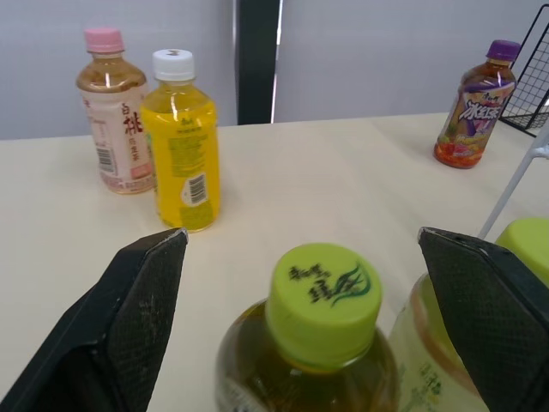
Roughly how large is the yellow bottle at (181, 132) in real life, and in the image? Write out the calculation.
Real size ~ 15.4 cm
Edge pixels: (167, 50), (199, 230)
Size in pixels = sqrt((199 - 167)**2 + (230 - 50)**2) = 183 px
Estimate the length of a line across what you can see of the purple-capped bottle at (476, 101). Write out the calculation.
Real size ~ 5.8 cm
Edge pixels: (457, 92), (501, 114)
Size in pixels = sqrt((501 - 457)**2 + (114 - 92)**2) = 49 px
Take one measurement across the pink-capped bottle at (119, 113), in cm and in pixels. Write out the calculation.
Real size ~ 15.2 cm
Edge pixels: (97, 28), (140, 192)
Size in pixels = sqrt((140 - 97)**2 + (192 - 28)**2) = 170 px
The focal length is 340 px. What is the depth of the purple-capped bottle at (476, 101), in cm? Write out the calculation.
Distance = focal length * real size / size in pixels = 340 * 5.8 / 49 = 40.2 cm
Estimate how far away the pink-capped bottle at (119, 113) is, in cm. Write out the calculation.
Distance = focal length * real size / size in pixels = 340 * 15.2 / 170 = 30.4 cm
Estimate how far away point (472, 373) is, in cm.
7.8
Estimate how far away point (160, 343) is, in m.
0.079
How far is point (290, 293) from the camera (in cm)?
8.2
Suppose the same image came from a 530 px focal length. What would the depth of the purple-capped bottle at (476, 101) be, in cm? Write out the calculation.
Distance = focal length * real size / size in pixels = 530 * 5.8 / 49 = 62.7 cm
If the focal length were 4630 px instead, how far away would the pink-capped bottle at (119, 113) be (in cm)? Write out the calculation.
Distance = focal length * real size / size in pixels = 4630 * 15.2 / 170 = 414.0 cm
